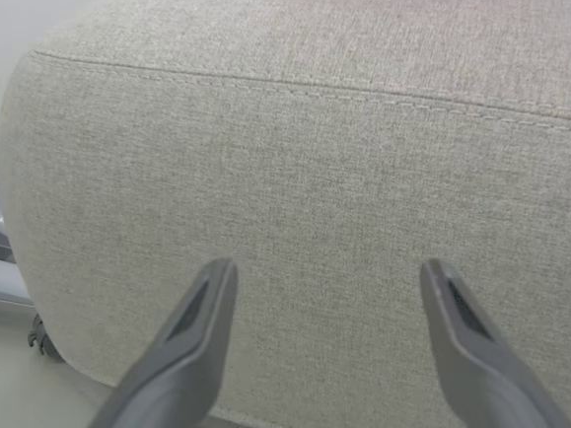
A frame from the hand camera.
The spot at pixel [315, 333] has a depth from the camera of 0.240 meters.
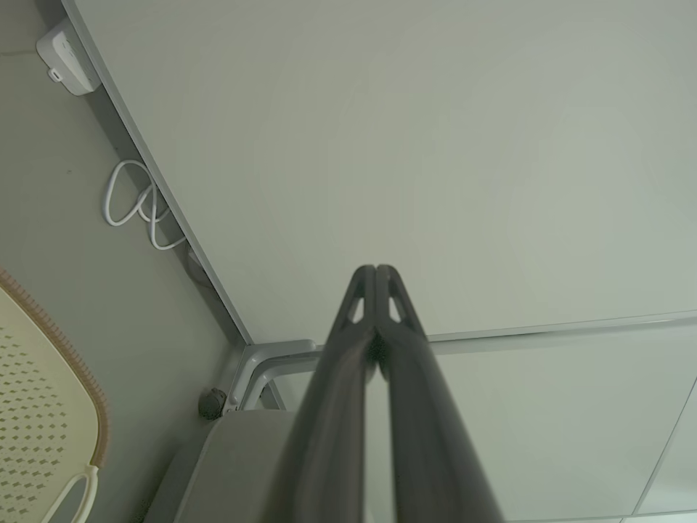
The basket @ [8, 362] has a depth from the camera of 0.412 meters.
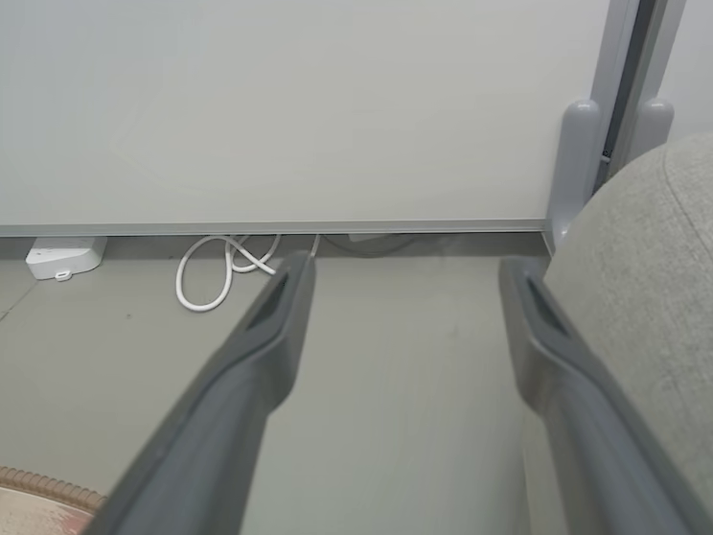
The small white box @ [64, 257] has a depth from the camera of 0.727 meters.
